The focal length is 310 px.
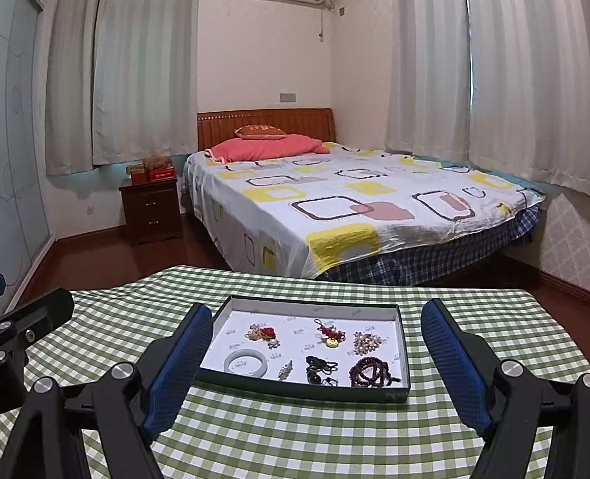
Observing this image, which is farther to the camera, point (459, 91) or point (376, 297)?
point (459, 91)

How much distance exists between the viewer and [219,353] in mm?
500

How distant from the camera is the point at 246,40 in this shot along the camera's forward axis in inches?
96.46

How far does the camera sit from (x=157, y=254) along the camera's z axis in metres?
2.109

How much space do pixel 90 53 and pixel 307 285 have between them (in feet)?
8.318

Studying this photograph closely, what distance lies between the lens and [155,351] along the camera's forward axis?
87mm

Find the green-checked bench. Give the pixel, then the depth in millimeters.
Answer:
(314, 453), 318 millimeters

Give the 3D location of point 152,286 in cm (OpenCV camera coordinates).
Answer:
(-36.4, 12.3, 73.6)

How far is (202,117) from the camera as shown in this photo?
246.2 cm

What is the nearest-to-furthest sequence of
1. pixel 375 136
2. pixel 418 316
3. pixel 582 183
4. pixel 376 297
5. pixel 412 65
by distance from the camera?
pixel 418 316 → pixel 376 297 → pixel 582 183 → pixel 412 65 → pixel 375 136

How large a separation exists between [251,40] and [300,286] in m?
2.646

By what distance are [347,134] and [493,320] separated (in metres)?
2.661

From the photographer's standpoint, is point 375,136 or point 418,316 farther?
point 375,136

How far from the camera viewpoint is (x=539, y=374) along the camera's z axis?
35.9 cm

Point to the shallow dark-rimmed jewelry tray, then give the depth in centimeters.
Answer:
(303, 389), 39.4 centimeters

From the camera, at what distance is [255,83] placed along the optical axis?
2637 millimetres

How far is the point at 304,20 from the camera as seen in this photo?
2596 mm

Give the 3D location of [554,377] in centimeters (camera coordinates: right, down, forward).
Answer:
(41.9, 23.7, 34.2)

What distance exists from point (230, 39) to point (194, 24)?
40.5cm
